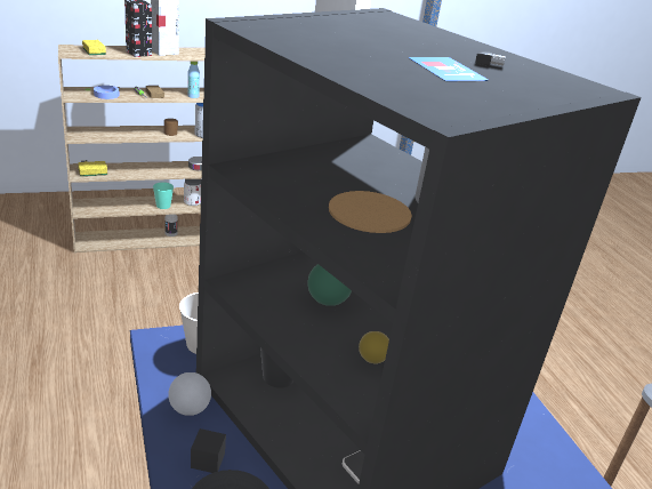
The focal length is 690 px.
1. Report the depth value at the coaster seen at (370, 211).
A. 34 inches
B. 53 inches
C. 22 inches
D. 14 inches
A.
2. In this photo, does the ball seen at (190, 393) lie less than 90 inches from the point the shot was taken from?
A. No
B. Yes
B.
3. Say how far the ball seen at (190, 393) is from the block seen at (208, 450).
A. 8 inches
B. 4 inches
B.
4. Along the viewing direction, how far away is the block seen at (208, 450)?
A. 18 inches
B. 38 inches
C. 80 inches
B.
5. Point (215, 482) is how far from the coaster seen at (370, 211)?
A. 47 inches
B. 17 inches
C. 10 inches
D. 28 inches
B.
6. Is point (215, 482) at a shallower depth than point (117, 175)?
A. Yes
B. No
A.
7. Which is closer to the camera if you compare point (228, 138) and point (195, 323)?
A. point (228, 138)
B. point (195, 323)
A.
